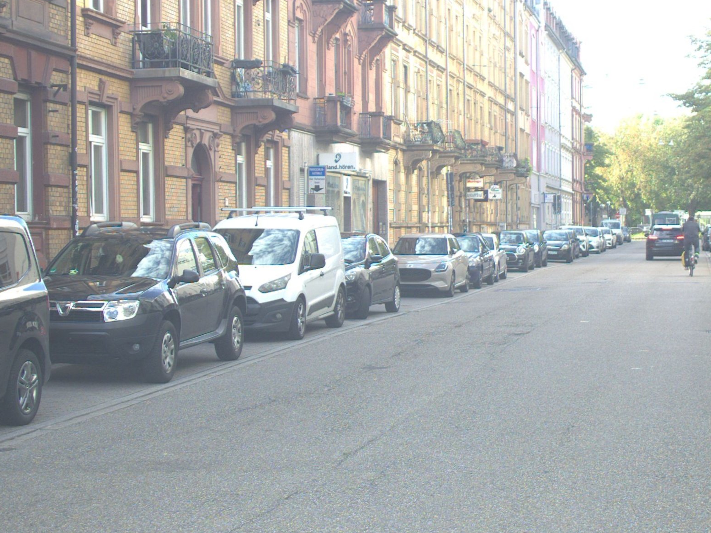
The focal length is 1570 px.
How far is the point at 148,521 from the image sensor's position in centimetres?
866

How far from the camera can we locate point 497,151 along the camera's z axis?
2782 inches

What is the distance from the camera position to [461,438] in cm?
1184

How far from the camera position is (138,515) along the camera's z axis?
8.83 m

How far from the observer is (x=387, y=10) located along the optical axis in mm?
48891

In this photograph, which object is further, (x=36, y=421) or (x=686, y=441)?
(x=36, y=421)

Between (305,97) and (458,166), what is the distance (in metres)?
27.1

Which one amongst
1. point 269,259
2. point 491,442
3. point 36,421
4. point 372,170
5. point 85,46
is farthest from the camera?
point 372,170

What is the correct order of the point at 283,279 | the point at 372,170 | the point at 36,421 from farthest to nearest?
the point at 372,170 > the point at 283,279 > the point at 36,421

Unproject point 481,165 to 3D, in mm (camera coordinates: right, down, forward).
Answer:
(5620, -4476, 69930)

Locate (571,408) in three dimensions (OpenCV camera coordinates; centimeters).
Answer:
(190, 124, 1378)

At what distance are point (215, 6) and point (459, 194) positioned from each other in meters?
33.9

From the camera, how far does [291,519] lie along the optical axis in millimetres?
8627

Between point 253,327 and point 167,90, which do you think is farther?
point 167,90

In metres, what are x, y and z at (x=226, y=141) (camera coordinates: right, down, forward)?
(-2.81, -2.71, 34.07)

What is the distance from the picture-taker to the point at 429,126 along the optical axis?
5877 centimetres

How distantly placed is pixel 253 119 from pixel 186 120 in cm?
470

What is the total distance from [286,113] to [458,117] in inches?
1236

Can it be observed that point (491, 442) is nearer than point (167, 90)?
Yes

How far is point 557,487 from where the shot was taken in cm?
966

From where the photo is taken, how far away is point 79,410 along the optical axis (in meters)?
14.3

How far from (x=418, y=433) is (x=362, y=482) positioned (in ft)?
7.39

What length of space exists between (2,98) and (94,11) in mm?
4190
